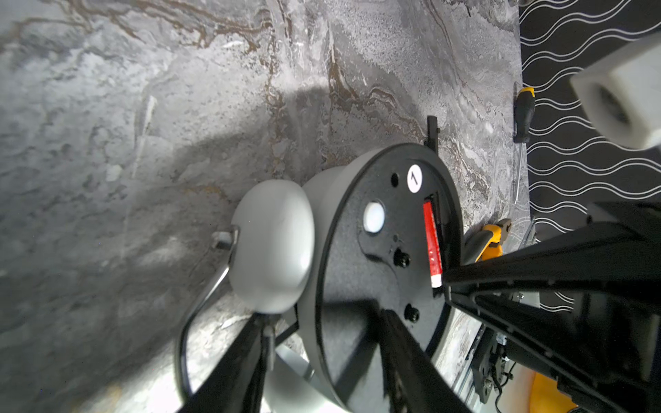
Prompt: What's the difference between how far the spot at (437,89) is and how far the spot at (420,292) is from the camera?
Response: ~86mm

Prompt: Depth comparison between the spot at (429,213) and the white bell at (272,246): which is farther?
Response: the spot at (429,213)

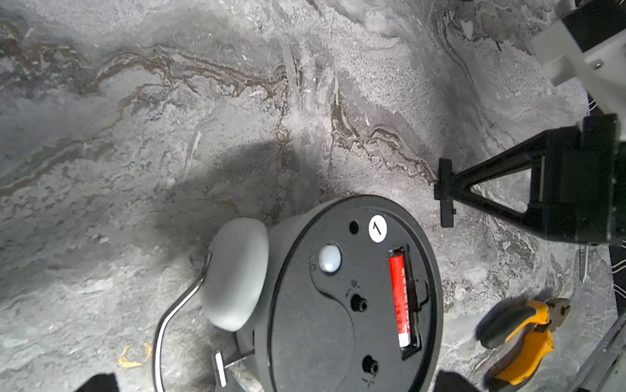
Prompt: Depth comparison between the battery at (401,303) and the spot at (299,108): which is farther?
Response: the spot at (299,108)

